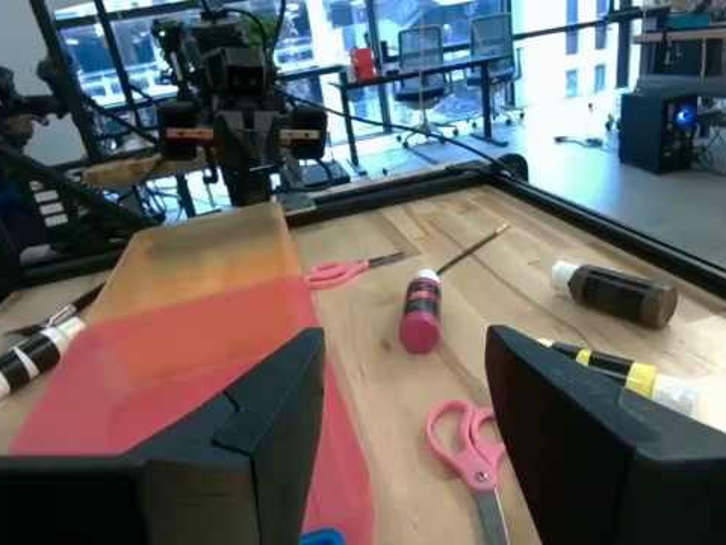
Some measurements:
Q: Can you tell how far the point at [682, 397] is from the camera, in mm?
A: 281
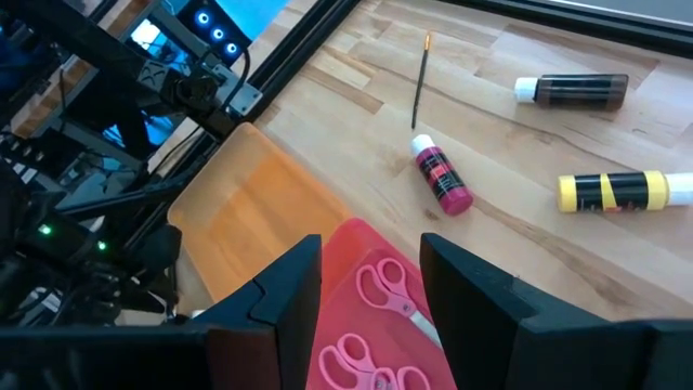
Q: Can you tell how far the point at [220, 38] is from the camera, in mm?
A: 2233
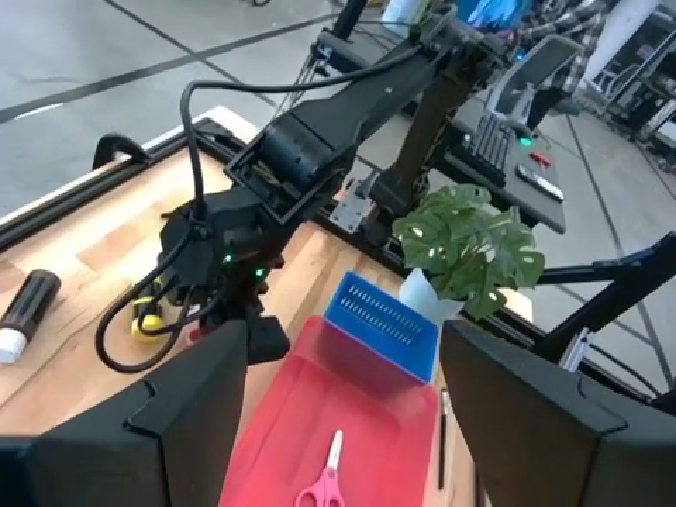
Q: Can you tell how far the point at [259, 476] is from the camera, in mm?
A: 446
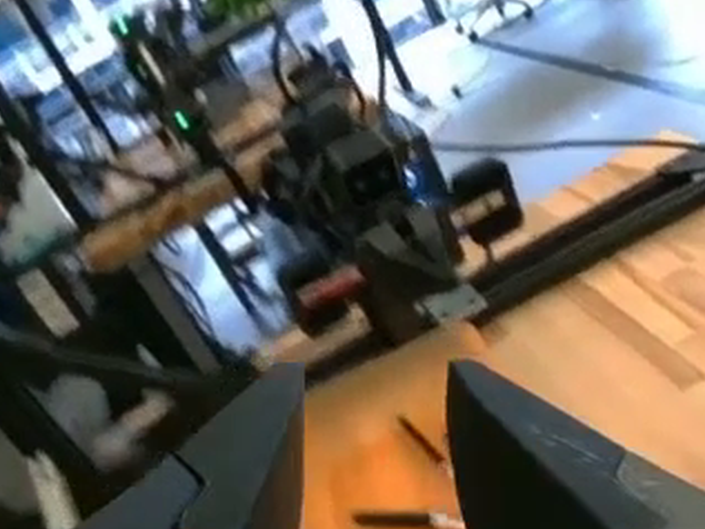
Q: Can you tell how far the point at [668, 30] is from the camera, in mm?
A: 3640
